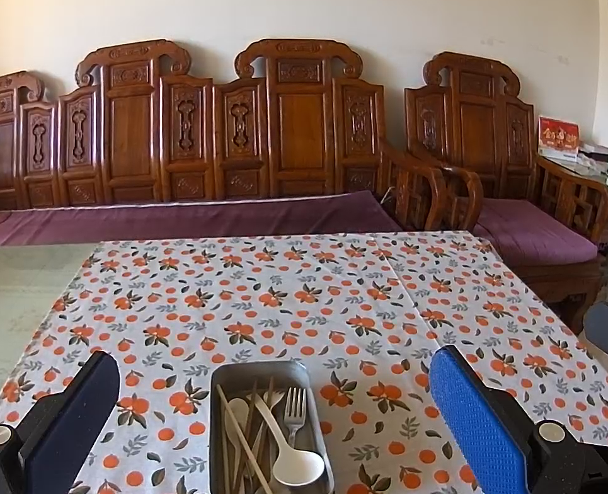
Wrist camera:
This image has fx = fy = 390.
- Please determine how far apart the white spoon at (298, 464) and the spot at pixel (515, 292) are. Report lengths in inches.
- approximately 23.9 in
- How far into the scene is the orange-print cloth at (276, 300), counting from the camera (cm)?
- approximately 71.3 cm
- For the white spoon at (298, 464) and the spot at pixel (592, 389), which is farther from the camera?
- the spot at pixel (592, 389)
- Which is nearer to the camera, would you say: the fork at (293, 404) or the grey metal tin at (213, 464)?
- the grey metal tin
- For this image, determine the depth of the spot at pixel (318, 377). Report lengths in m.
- approximately 0.536 m
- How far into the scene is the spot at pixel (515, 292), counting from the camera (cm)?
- approximately 74.6 cm
